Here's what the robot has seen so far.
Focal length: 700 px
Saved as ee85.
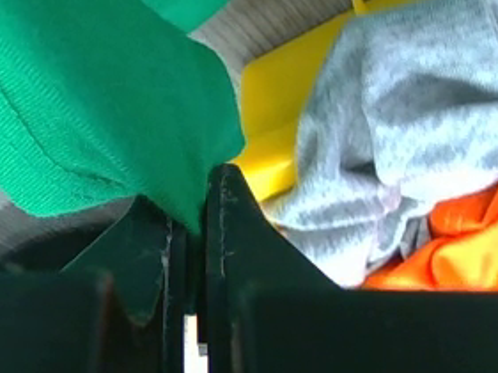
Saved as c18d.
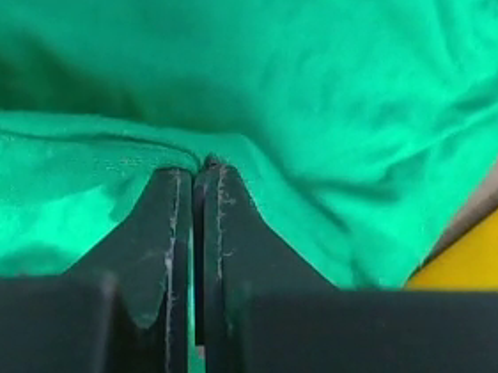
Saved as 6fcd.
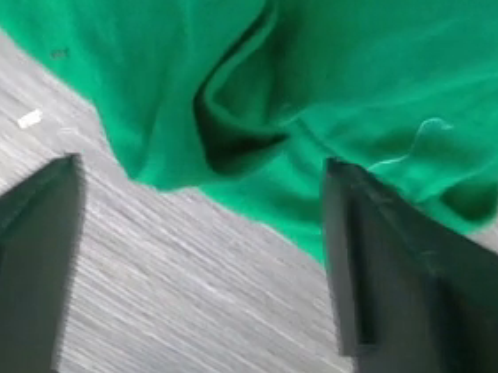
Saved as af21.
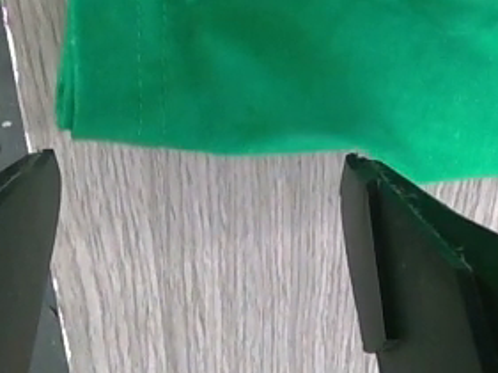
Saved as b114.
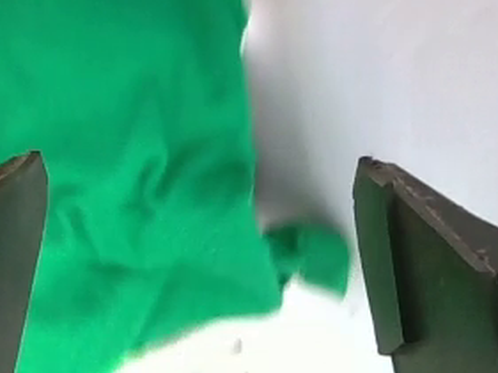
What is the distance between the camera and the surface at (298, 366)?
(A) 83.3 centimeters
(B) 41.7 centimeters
B

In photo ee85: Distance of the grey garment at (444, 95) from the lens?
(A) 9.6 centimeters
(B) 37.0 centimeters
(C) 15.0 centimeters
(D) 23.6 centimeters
C

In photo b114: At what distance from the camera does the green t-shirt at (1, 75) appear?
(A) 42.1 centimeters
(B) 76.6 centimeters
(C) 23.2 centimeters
C

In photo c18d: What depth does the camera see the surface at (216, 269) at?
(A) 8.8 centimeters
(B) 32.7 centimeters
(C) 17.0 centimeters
A

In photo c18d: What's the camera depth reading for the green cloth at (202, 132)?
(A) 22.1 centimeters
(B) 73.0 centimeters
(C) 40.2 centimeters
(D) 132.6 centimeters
A

